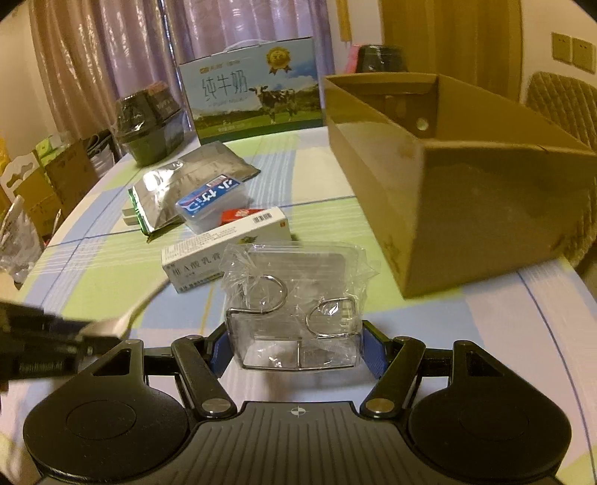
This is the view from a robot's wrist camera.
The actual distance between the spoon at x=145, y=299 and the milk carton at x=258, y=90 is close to 45 centimetres.
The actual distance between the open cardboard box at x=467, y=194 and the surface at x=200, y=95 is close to 54 centimetres.
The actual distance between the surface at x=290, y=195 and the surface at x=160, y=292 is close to 20 centimetres.
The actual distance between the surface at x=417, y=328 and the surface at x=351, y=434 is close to 17 centimetres.
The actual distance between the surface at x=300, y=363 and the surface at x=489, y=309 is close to 18 centimetres.
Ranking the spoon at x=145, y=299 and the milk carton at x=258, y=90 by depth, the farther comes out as the milk carton.
